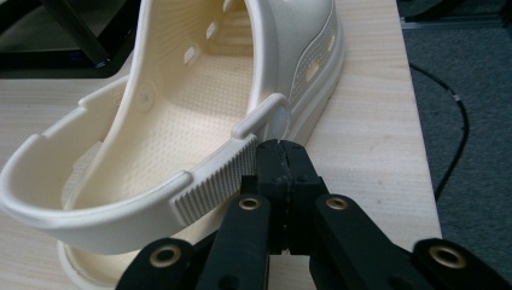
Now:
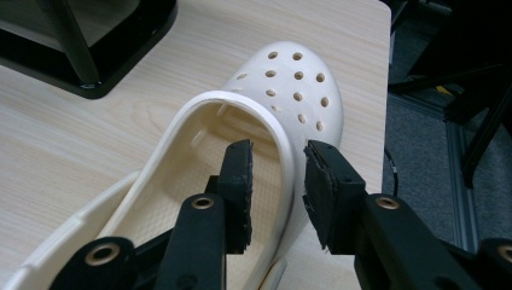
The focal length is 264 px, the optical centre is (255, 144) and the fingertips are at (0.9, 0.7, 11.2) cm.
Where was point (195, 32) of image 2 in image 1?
out of view
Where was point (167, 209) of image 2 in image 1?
[175, 114]
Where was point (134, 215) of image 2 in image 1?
[142, 120]
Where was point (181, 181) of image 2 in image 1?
[185, 92]
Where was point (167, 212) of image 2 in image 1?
[176, 116]
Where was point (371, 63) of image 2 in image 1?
out of view
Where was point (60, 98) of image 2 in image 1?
[84, 85]
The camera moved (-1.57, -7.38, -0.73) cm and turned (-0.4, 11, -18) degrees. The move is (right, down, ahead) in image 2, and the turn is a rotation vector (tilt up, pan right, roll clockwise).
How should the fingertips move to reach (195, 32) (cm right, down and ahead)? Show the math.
Same point in image 1: out of view, so can't triangulate
Depth by eye ≈ 29.8 cm
Right of the camera ≈ -6.9 cm
Down from the camera ≈ -12.8 cm
From the fingertips = (right, down, depth) - fingertips = (-6.9, -12.8, 29.8) - (0.9, 0.7, 11.2) = (-7.8, -13.5, 18.6) cm
Between the fingers? no
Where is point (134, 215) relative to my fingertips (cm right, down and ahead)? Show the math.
Same point in image 1: (142, 120)
Lens distortion: small
Without the rotation = (142, 120) rotated by (0.4, -11, 18) degrees = (92, 70)
Disparity in y = 70 - 215 = -145 px
Pixels from centre = 70 - 144 = -74 px
Depth = (focal length · move down - pixels from centre · move ahead) / disparity = (264 · (-7.38) - (-74) · (-0.73)) / (-145) = (-1948.32 - 54.02) / (-145) = -2002.34 / (-145) = 13.8 cm
Right of the camera = (x - centre x) · depth / focal length = (134 - 255) · 13.8 / 264 = -6.3 cm
Down from the camera = (y - centre y) · depth / focal length = (215 - 144) · 13.8 / 264 = 3.7 cm
From the fingertips = (right, down, depth) - fingertips = (-6.3, 3.7, 13.8) - (0.9, 0.7, 11.2) = (-7.2, 3.0, 2.6) cm
Between the fingers? no
